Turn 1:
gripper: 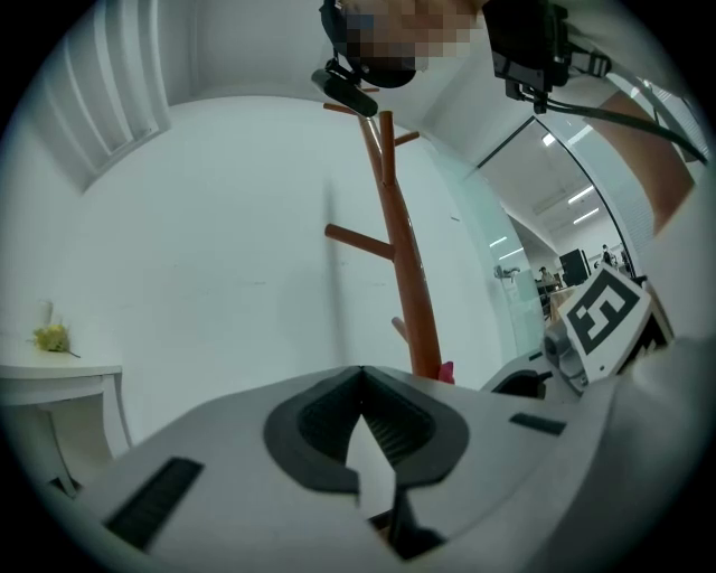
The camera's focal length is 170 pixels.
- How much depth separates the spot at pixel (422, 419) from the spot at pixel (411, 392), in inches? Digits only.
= 0.8
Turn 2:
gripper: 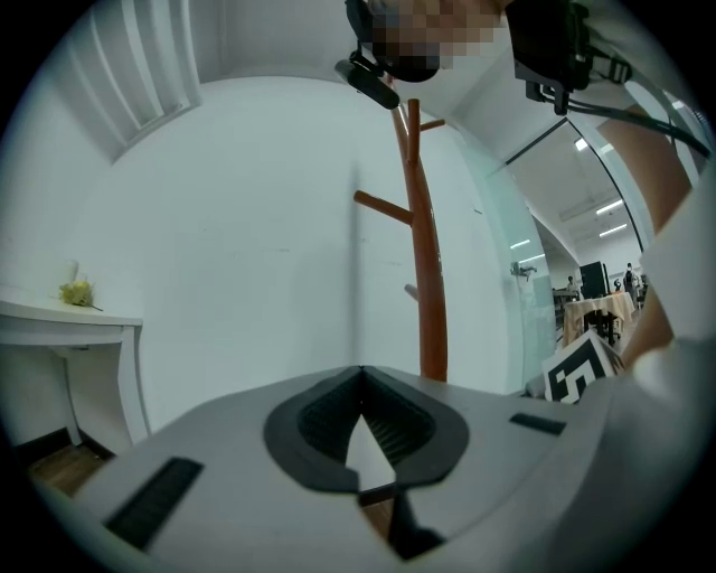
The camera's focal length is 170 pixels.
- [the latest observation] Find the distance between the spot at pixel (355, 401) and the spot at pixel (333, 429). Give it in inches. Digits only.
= 0.9
